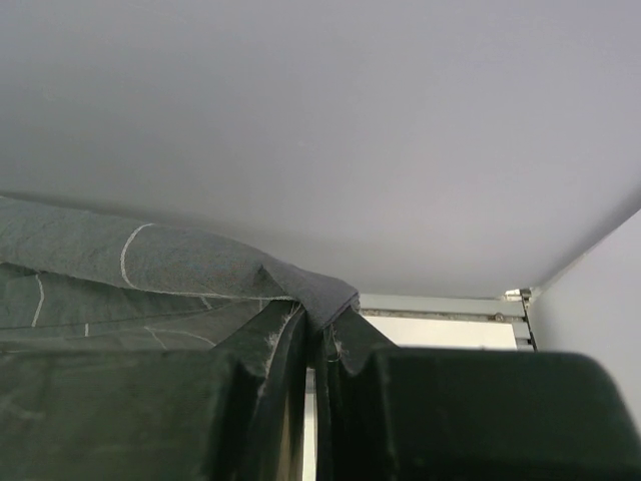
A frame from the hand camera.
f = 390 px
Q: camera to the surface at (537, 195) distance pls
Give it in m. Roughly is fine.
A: Looks like 0.34m.
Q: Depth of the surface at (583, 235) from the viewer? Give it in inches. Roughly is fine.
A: Estimated at 16in.
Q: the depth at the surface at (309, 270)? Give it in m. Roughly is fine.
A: It's roughly 0.47m from the lens.
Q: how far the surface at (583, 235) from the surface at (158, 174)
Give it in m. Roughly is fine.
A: About 0.41m, straight-line.
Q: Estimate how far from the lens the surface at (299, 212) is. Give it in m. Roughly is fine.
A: 0.37m.
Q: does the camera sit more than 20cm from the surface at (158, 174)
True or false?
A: True.
